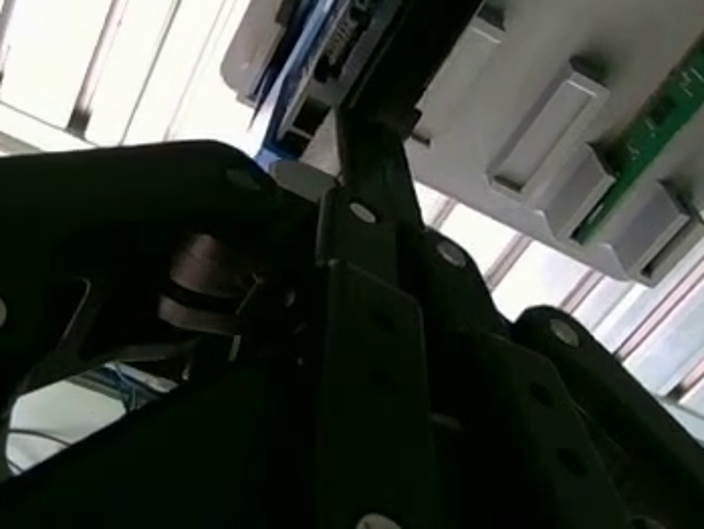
[request] From where this photo was taken, how far away is the point at x=460, y=253?
1: 31 millimeters
2: 15 millimeters
3: 63 millimeters
4: 131 millimeters
[reply] 4
[request] What is the distance between the camera and the point at x=577, y=453?
1: 88 millimeters
2: 43 millimeters
3: 10 millimeters
4: 21 millimeters
[reply] 1
[request] how much deeper in the frame is the point at x=652, y=429 than the point at x=565, y=521
1: 68 millimeters
2: 33 millimeters
[reply] 2
